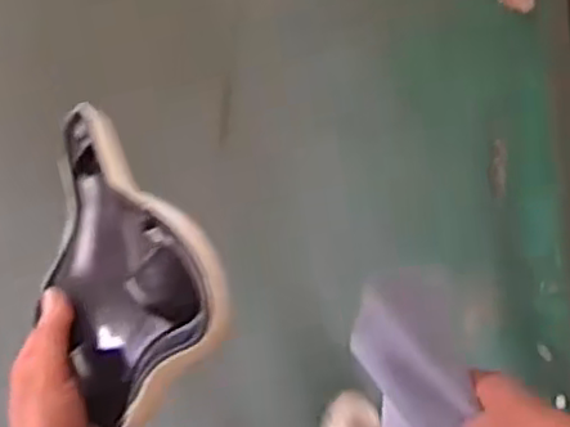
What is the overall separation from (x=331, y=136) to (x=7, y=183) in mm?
702

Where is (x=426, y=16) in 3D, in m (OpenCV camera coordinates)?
(0.299, -0.419, 1.795)

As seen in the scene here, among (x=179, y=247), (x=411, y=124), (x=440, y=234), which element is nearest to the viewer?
(x=179, y=247)

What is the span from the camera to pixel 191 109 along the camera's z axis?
1.91m

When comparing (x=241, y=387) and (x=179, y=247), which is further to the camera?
(x=241, y=387)

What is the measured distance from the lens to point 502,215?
1562mm

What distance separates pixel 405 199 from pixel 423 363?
3.544 feet

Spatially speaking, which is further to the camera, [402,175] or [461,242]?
[402,175]

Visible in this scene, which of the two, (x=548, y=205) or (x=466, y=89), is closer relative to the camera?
(x=548, y=205)

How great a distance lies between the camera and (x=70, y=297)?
1.716ft

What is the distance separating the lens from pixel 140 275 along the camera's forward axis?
47.5cm

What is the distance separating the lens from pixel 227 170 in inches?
74.37

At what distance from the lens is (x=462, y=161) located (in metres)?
1.70

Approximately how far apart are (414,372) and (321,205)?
120.5 cm

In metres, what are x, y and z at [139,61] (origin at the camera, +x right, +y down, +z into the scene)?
(-0.333, -0.348, 1.898)

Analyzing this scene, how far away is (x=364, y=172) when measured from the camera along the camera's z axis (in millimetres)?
1805

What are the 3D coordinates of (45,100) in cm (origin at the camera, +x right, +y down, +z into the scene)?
(-54.6, -25.7, 188.2)

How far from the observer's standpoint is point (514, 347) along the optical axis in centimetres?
148.6

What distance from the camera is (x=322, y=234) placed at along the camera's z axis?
1.81 meters

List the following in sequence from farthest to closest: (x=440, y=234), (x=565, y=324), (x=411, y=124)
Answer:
(x=411, y=124)
(x=440, y=234)
(x=565, y=324)

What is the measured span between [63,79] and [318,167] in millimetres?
613

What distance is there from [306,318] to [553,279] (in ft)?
1.49

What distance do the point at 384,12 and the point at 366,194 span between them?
40.1cm
